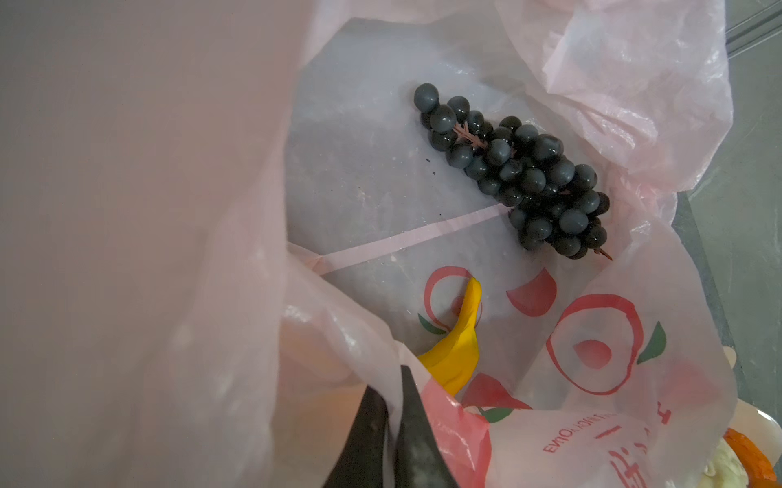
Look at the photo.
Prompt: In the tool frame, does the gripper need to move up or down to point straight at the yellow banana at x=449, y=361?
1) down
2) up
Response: 1

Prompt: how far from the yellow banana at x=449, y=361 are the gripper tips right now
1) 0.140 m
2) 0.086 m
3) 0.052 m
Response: 2

